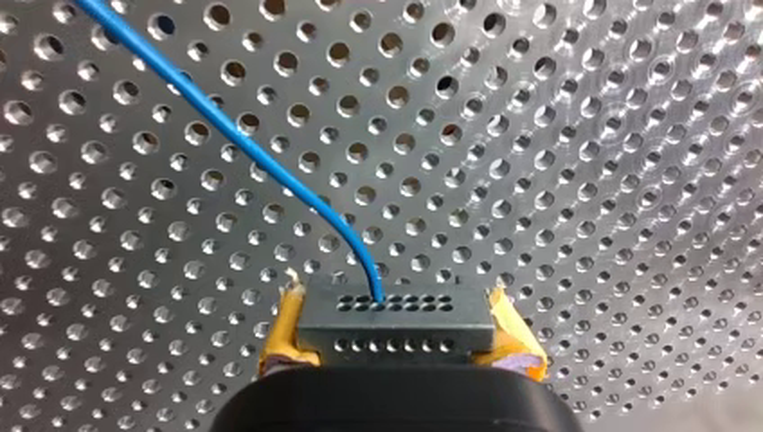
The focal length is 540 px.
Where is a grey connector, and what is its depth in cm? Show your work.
Position in the image: (396, 330)
Edges: (301, 318), (492, 327)
Apparent size = √((492 − 301)² + (327 − 318)²) = 191 px
Actual size ≈ 4.0 cm
Depth = focal length × actual size ÷ apparent size = 540 × 4.0 ÷ 191 = 11.3 cm
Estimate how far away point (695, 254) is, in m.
0.276
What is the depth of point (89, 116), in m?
0.205
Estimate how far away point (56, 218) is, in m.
0.222
